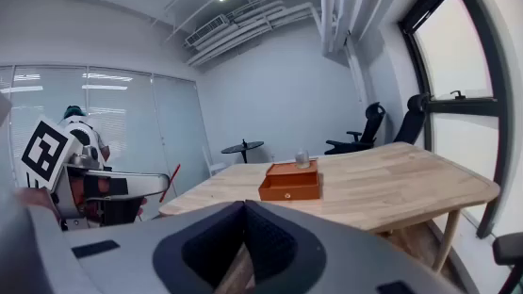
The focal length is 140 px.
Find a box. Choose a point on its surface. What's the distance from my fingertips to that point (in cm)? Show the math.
Where the fingertips would meet: at (234, 197), depth ≈ 10.7 cm
Box: at (286, 182), depth ≈ 63.0 cm
Ahead = object depth - fingertip depth = 63.0 - 10.7 = 52.3 cm
Right of the fingertips ≈ 20.5 cm
Down from the fingertips ≈ 18.8 cm
Distance = sqrt(ahead^2 + right^2 + down^2) = sqrt(52.3^2 + 20.5^2 + 18.8^2) = 59.2 cm
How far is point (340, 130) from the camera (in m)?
2.09
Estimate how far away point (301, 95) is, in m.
2.33
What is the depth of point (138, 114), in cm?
196.6
